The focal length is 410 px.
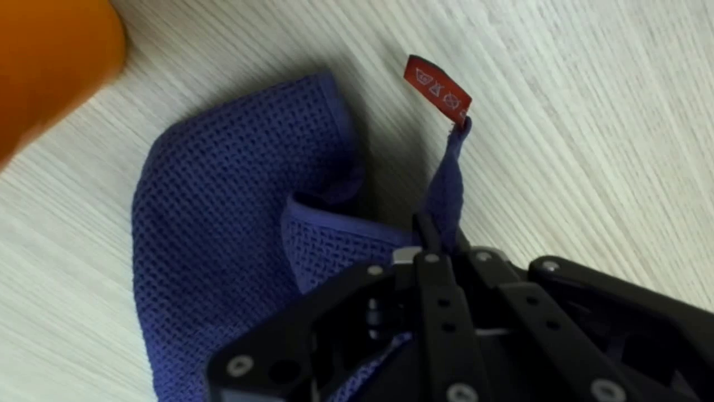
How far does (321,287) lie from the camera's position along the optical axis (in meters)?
0.11

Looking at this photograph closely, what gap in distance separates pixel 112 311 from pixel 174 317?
0.366 ft

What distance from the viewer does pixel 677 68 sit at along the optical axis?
20.6 centimetres

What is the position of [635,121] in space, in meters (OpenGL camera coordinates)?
(0.149, 0.040, -0.220)

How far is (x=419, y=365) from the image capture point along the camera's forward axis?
85 millimetres

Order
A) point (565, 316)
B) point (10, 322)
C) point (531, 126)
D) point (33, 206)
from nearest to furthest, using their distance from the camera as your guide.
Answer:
1. point (565, 316)
2. point (531, 126)
3. point (33, 206)
4. point (10, 322)

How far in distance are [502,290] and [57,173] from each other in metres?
0.25

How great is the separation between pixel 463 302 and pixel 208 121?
0.15 metres

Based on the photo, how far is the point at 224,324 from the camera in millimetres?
222

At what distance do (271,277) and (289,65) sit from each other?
113 millimetres

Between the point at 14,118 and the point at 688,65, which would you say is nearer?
the point at 14,118

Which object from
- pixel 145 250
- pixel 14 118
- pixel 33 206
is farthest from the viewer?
pixel 33 206

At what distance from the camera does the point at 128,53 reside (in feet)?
0.66

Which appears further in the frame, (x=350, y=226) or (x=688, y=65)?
(x=688, y=65)

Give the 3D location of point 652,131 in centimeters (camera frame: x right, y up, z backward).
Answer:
(16.0, 3.5, -22.3)

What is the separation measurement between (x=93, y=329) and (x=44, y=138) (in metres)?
0.15

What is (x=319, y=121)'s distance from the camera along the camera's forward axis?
195mm

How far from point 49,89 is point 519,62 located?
0.20 m

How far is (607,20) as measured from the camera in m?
0.20

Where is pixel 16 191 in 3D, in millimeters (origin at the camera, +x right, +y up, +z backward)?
(-202, 3, -239)

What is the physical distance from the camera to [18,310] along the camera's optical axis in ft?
0.94

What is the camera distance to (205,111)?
19.7 centimetres

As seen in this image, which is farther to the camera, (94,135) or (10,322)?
(10,322)
